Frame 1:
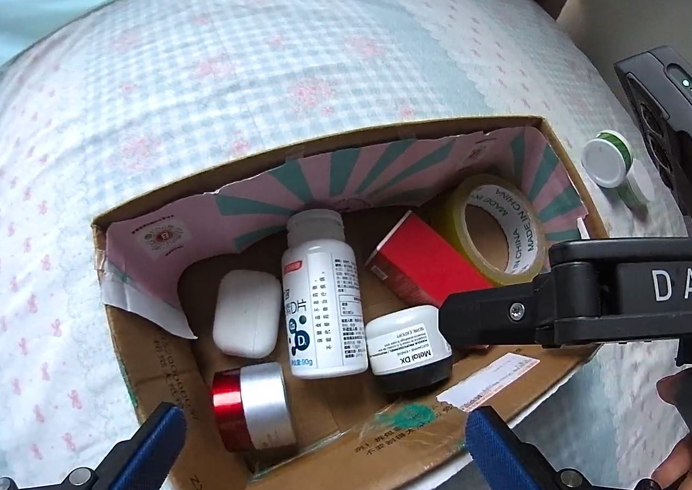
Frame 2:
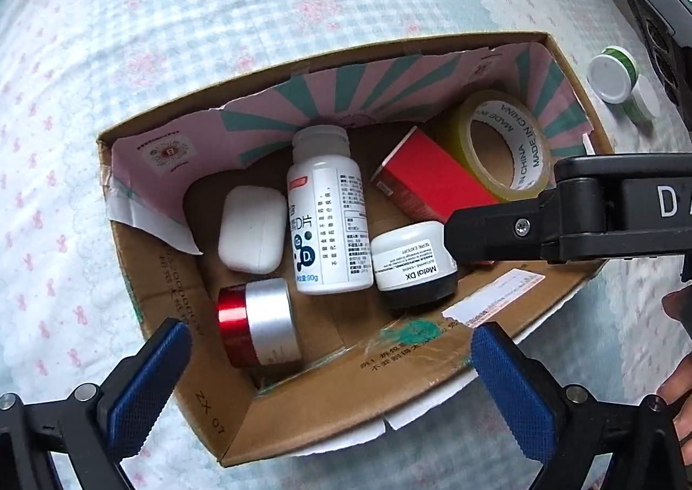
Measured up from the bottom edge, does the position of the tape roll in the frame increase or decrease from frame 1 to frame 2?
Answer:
increase
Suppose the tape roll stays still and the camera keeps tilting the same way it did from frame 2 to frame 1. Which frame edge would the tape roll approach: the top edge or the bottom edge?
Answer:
the bottom edge
